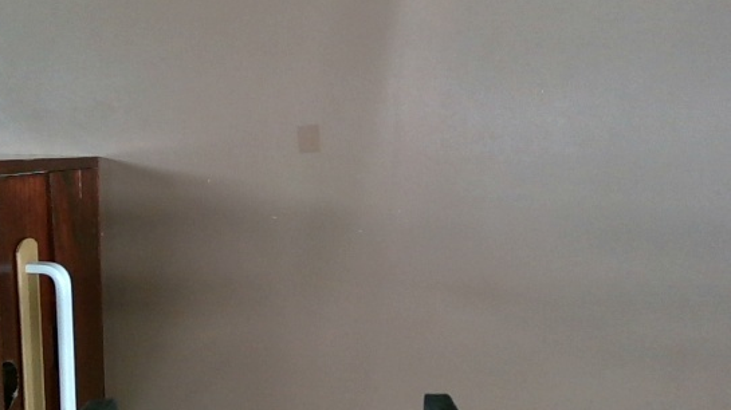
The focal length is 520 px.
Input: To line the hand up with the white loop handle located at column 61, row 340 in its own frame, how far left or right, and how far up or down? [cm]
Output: Go 19.1 centimetres left and 9.8 centimetres down.
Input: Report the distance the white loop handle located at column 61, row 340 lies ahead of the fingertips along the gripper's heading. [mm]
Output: Still 258 millimetres.
